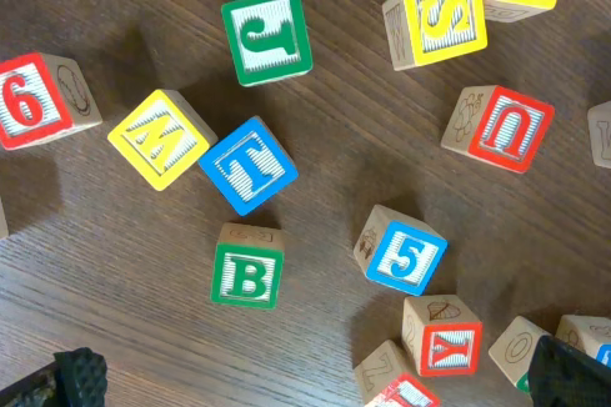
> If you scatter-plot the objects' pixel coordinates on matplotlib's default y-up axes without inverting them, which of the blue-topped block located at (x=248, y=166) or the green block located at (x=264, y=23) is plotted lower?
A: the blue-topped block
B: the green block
B
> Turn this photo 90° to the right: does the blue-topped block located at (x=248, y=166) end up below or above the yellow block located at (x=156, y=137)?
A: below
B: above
A
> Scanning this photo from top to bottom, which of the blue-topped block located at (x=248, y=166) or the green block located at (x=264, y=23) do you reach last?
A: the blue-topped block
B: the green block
A
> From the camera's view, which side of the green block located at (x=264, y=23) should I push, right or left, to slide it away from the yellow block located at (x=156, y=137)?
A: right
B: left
B
